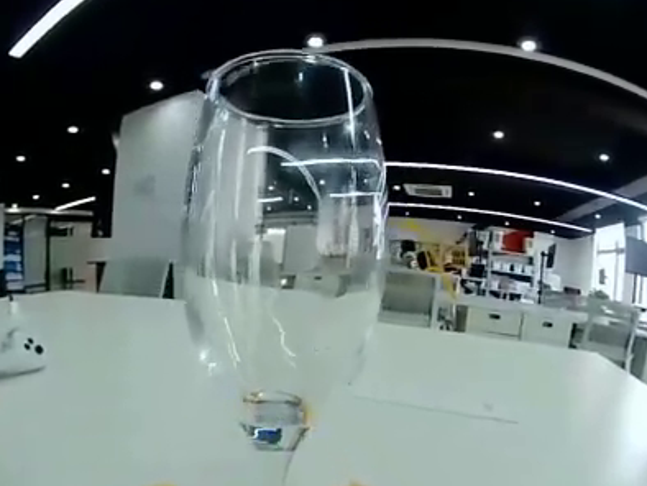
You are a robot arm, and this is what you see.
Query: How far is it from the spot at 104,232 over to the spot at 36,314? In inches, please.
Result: about 94.2 inches
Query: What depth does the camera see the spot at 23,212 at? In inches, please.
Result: about 185.8 inches
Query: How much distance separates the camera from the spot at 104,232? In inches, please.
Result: about 113.1 inches
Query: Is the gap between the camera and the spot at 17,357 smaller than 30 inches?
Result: yes
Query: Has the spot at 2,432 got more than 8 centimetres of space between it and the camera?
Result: yes
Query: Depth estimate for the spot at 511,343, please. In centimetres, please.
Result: about 89.1 centimetres
